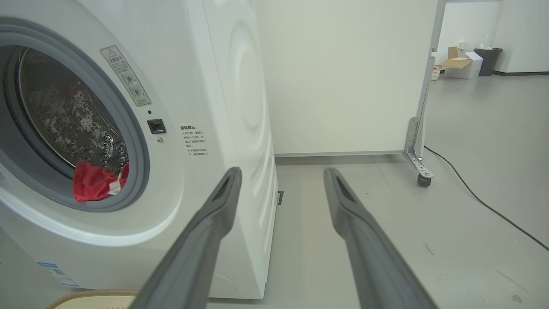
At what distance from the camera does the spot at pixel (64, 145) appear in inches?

The depth is 18.2 inches.

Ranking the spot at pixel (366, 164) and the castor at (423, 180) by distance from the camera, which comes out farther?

The farther one is the spot at pixel (366, 164).

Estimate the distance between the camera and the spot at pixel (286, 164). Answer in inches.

41.7 inches or so.

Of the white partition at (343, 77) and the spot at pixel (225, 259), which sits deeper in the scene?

It would be the white partition at (343, 77).

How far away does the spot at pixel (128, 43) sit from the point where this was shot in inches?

Somewhere near 9.1 inches.

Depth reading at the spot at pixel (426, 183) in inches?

I'd estimate 31.5 inches.

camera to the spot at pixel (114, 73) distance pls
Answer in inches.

The spot at pixel (114, 73) sits about 10.5 inches away.

